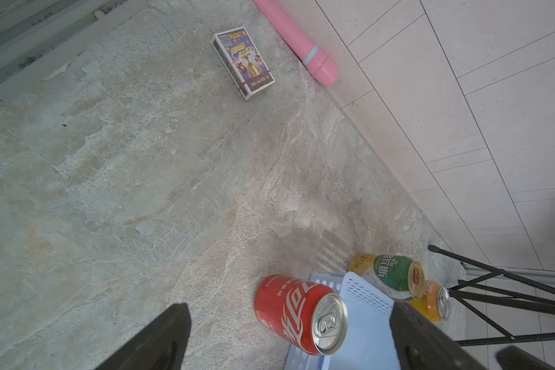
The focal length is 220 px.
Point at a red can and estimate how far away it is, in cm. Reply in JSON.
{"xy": [301, 310], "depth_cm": 21.8}
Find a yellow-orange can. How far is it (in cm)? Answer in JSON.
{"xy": [433, 303], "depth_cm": 37.2}
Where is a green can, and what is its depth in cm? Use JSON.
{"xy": [394, 273], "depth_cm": 33.7}
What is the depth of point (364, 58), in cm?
40.6
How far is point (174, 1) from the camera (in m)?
0.290
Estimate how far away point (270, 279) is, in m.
0.289
